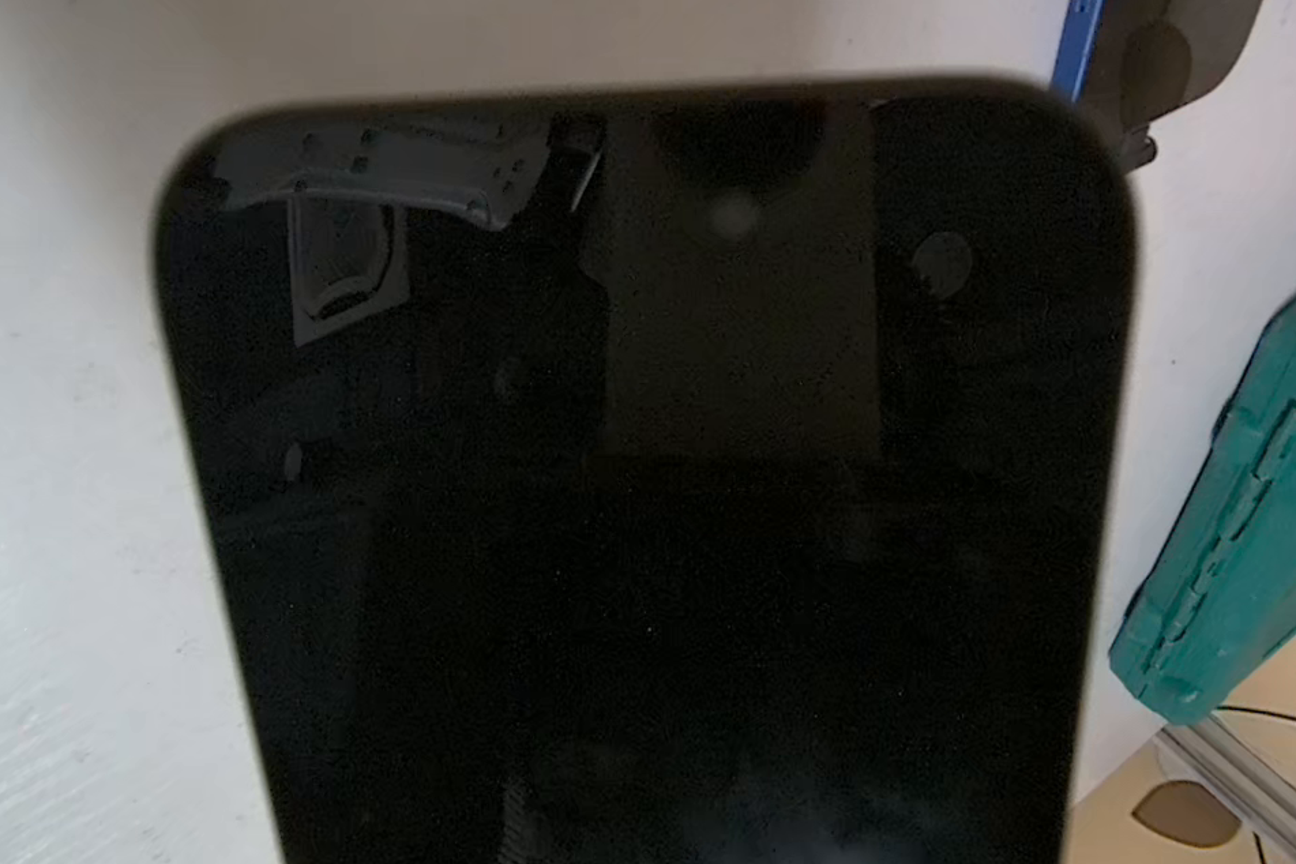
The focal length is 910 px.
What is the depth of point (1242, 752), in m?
0.793
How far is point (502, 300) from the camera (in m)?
0.070
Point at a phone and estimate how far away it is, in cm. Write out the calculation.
Location: (650, 586)
Opposite edges: (243, 687), (1084, 687)
Span in the image = 1084 - 243 = 841 px
Real span: about 7.2 cm
Depth = focal length * real span / span in the image = 910 * 7.2 / 841 = 7.8 cm
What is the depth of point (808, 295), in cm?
6.9
